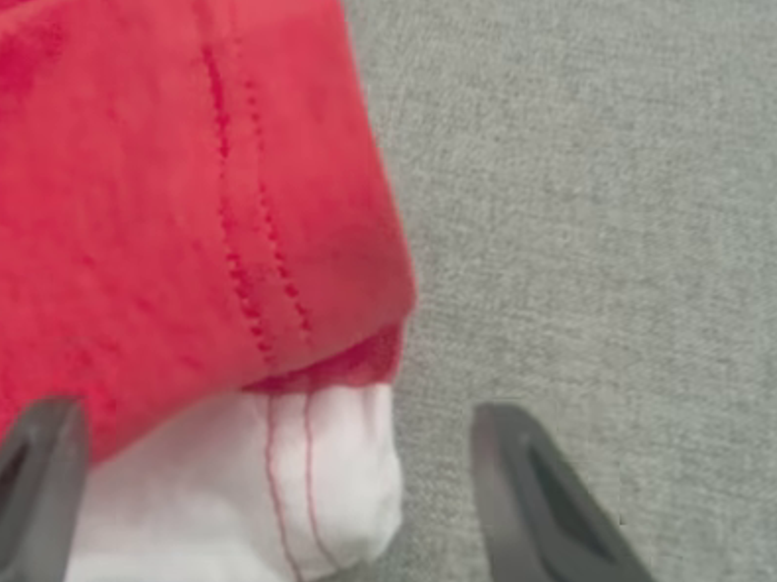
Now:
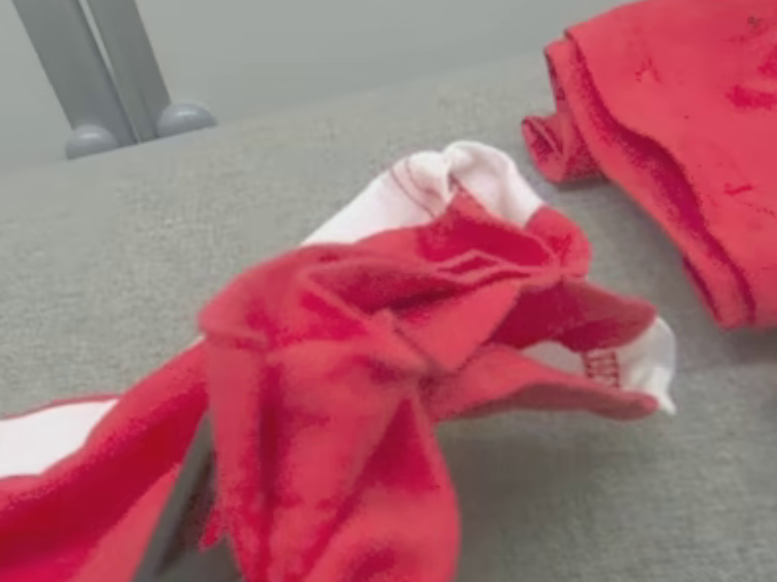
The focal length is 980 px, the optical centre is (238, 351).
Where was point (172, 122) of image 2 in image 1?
out of view
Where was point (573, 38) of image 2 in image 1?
out of view
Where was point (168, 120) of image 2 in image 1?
out of view
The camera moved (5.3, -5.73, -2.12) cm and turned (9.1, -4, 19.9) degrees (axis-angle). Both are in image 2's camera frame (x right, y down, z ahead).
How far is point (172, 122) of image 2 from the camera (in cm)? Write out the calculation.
Same point in image 1: out of view, so can't triangulate
Depth by eye ≈ 66.5 cm
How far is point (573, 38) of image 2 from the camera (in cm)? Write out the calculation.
Same point in image 1: out of view, so can't triangulate
Depth by eye ≈ 26.1 cm
